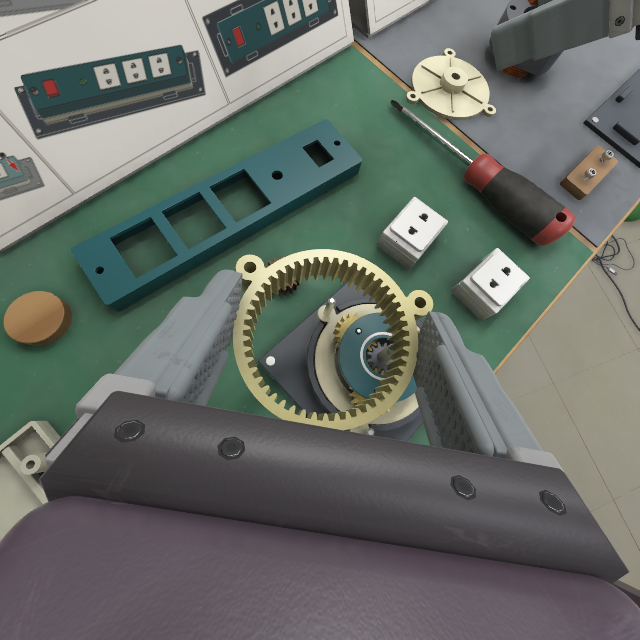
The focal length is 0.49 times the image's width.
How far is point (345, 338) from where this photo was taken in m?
0.21

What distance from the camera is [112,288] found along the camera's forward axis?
234 millimetres

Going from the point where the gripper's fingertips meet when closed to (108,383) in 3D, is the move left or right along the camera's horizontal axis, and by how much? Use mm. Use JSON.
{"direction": "left", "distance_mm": 53}

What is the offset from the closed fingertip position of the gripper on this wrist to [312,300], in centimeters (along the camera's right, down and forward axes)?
(-1.1, -1.5, 11.1)

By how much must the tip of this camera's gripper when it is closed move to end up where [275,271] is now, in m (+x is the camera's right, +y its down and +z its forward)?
(-0.026, -0.022, 0.001)

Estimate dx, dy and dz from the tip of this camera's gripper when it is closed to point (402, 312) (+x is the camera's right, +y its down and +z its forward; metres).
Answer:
(0.034, -0.003, 0.004)

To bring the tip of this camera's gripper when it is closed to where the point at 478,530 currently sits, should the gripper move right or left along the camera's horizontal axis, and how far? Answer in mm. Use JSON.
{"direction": "right", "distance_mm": 21}

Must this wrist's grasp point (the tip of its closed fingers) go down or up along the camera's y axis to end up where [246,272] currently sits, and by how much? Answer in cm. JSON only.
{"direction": "up", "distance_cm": 2.1}

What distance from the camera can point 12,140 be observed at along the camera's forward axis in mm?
221

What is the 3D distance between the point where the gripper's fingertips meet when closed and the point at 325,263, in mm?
30

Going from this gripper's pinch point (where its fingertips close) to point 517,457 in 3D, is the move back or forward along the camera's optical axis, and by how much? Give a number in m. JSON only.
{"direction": "back", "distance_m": 0.071}

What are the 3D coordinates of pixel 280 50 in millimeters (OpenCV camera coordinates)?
(-36, -247, 303)

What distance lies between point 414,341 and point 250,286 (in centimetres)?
7.9

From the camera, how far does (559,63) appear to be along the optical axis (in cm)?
37.8

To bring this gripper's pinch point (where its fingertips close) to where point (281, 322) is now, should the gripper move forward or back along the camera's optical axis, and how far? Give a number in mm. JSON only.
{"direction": "forward", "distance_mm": 103}

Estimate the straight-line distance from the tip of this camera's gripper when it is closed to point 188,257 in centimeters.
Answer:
14.6

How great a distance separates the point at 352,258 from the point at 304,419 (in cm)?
7.8

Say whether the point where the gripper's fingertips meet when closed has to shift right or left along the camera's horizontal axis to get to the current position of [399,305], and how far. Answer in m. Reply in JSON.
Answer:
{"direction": "right", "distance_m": 0.033}

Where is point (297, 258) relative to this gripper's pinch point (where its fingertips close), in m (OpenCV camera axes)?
(-0.016, -0.028, 0.004)

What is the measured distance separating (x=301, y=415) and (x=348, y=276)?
0.08 meters
